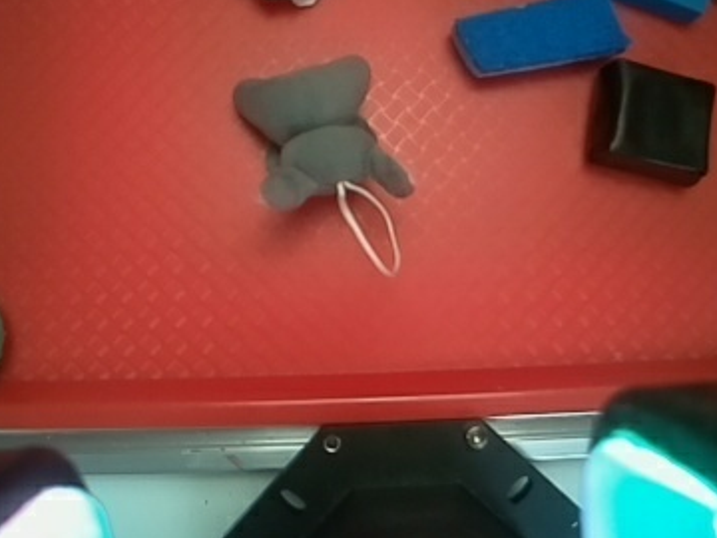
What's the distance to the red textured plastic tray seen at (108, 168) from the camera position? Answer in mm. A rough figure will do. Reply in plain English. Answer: Looks like 275 millimeters.
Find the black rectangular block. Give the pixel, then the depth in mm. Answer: (650, 118), 262 millimeters
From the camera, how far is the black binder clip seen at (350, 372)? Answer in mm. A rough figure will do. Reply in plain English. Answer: I can't answer that: there isn't a black binder clip in the photo.
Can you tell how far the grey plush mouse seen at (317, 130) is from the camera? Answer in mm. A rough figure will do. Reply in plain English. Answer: It's about 252 millimeters away.
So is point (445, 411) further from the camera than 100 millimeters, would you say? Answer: yep
